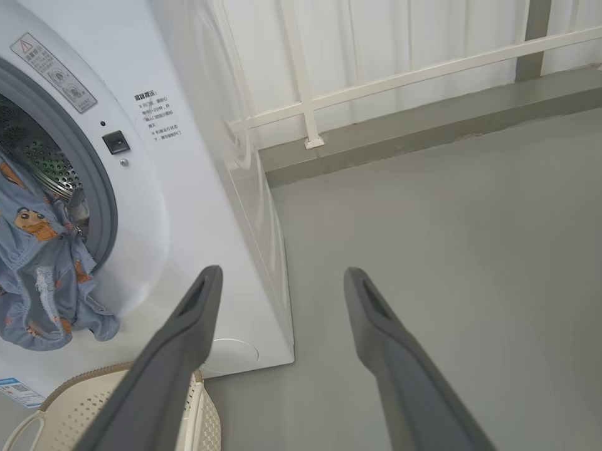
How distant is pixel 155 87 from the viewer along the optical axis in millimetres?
270

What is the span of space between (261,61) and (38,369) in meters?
0.979

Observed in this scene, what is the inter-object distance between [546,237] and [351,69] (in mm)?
746

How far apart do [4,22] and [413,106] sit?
3.980 ft

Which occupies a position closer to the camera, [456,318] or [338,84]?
[456,318]

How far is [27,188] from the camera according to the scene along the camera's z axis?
1.051 feet

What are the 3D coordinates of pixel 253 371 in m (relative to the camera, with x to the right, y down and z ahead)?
(-0.086, 0.264, 0.546)

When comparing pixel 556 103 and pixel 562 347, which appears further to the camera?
pixel 556 103

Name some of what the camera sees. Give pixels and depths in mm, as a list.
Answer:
- blue label [14,391]: 513 mm
- white railing [408,79]: 1047 mm

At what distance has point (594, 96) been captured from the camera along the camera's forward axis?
1.050 meters

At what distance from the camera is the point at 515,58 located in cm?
114.2

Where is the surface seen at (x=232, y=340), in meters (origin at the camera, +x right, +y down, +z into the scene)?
(-0.109, 0.184, 0.482)

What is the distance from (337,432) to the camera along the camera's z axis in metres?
0.438

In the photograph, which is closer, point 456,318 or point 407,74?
point 456,318

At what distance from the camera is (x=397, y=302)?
0.607 metres

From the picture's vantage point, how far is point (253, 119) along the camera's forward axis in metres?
1.007

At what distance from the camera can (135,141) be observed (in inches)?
12.11

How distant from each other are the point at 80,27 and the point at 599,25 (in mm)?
1496
